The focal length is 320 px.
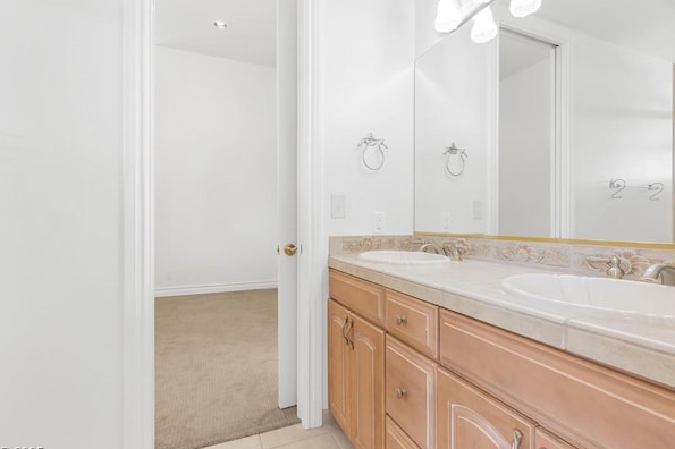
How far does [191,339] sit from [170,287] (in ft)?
5.53

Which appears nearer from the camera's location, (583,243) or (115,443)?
(583,243)

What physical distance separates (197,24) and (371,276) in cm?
385

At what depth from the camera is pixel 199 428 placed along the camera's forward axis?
1.64m

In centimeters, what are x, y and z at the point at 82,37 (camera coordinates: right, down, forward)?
(-104, -76, 133)

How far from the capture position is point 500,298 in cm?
70

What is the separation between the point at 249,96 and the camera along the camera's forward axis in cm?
464

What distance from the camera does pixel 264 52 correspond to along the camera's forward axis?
4.30 m

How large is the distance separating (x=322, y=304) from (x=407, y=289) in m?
0.76

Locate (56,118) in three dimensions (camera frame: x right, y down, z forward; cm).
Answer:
(-113, -42, 131)

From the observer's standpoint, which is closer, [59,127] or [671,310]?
[671,310]

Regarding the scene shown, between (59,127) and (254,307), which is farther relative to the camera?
(254,307)

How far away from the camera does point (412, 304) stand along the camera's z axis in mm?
987

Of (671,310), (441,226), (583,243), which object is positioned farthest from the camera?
(441,226)

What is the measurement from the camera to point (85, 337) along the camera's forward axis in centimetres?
135

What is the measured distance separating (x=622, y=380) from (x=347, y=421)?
3.95ft

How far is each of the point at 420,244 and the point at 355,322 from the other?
72cm

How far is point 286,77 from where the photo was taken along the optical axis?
181 cm

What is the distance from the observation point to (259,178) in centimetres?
474

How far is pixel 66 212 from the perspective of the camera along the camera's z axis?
1321mm

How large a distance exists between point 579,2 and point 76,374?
2401mm

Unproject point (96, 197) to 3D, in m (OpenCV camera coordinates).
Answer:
(-1.00, -0.11, 1.36)

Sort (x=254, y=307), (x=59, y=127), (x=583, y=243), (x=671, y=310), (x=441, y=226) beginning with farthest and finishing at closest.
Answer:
(x=254, y=307), (x=441, y=226), (x=59, y=127), (x=583, y=243), (x=671, y=310)
